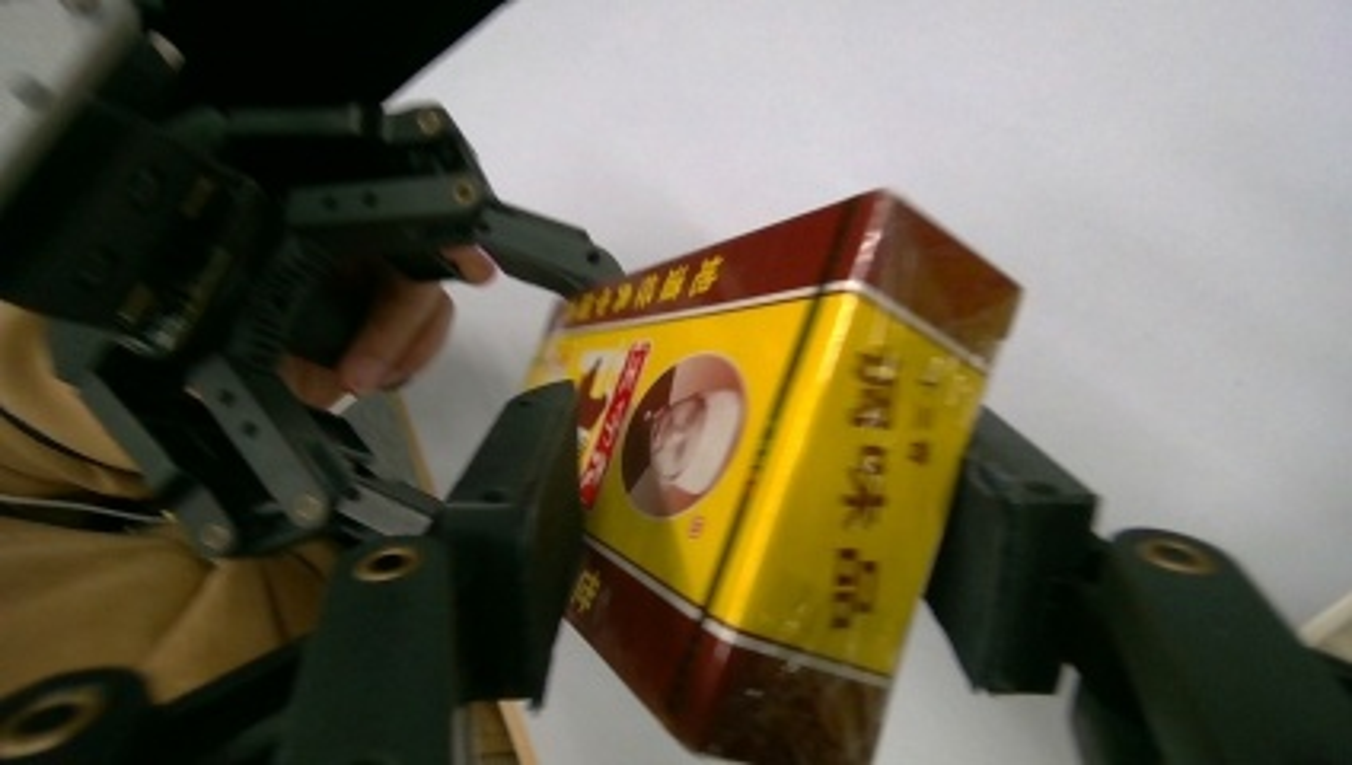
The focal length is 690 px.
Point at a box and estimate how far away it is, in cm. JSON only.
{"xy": [776, 361], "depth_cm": 7.3}
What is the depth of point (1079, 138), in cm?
26.4
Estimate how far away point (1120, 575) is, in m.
0.064
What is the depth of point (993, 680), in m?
0.073
